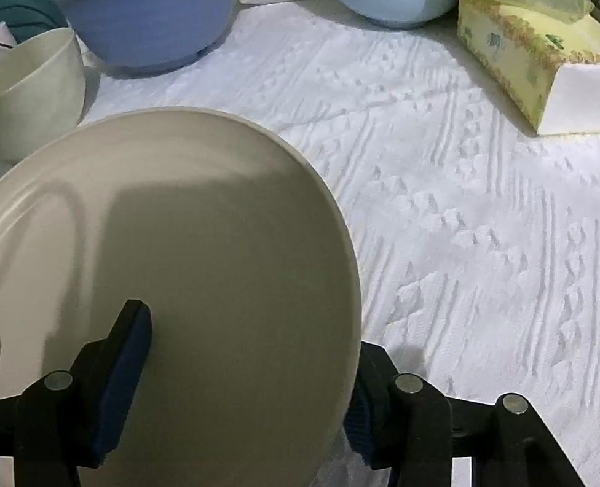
- Need to know the nearer one: the spot at (x=324, y=223) or the spot at (x=110, y=241). Answer in a sentence.
- For the spot at (x=324, y=223) versus the spot at (x=110, y=241), closer to the camera is the spot at (x=324, y=223).
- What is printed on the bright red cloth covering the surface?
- The cloth isn't red; it is white with a textured pattern.
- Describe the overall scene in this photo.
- A black two-fingered gripper is at the edge of a large beige plate, with one finger over the plate and the other on its outer side. The plate rests on a white patterned cloth. Along the top of the view are a pale bowl, blue containers and a yellow patterned box.
- How much farther off is the spot at (x=195, y=64) than the spot at (x=490, y=118)? Answer in a sentence.
- The depth offset of the spot at (x=195, y=64) relative to the spot at (x=490, y=118) is 7.6 centimeters.
- Estimate how far from the lens the spot at (x=272, y=48) is. Answer in a sentence.
- In camera coordinates, the spot at (x=272, y=48) has a depth of 26.5 centimeters.
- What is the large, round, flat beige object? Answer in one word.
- Plate
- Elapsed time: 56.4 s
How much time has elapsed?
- The elapsed time is 56.4 s.
- the spot at (x=338, y=370) or the white textured cloth at (x=484, y=176) nearer to camera
Answer in a sentence.
- The nearer to the camera, of the spot at (x=338, y=370) and the white textured cloth at (x=484, y=176), is the spot at (x=338, y=370).
